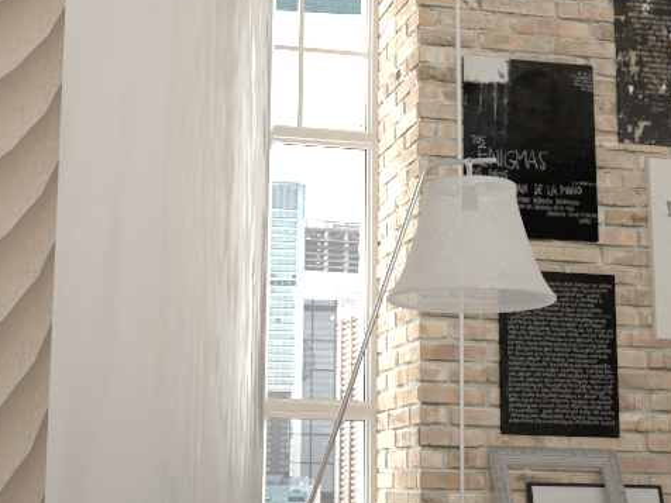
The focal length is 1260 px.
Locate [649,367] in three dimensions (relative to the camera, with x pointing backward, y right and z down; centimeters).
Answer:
(-535, 131, 48)

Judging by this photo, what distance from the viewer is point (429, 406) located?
5085 mm

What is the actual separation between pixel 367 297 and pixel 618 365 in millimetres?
1176

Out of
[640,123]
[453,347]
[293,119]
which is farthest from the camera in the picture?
[293,119]

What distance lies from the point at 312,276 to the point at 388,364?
0.56 m

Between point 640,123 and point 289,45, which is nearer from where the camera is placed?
point 640,123

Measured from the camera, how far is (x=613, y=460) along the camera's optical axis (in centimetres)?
519

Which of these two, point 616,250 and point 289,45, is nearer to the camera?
point 616,250

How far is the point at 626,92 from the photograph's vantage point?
554cm

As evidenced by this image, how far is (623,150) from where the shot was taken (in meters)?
5.50

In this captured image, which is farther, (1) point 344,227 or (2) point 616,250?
(1) point 344,227

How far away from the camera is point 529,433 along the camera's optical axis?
5.14 metres

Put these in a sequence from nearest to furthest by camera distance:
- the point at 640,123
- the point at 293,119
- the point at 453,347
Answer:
the point at 453,347 < the point at 640,123 < the point at 293,119

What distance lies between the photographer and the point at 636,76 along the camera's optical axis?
557 centimetres

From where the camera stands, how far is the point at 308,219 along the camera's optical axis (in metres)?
5.84

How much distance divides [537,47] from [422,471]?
1.89 metres

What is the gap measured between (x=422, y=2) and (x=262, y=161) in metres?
5.32

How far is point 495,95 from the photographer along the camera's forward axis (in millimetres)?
5378

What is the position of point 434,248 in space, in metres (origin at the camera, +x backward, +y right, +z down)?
(-3.29, 0.26, -0.01)

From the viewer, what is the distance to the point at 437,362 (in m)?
5.14

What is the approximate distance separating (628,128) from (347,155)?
1284 millimetres

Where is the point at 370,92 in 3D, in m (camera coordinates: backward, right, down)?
(-6.00, 0.16, -0.76)

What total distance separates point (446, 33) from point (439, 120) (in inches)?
15.3
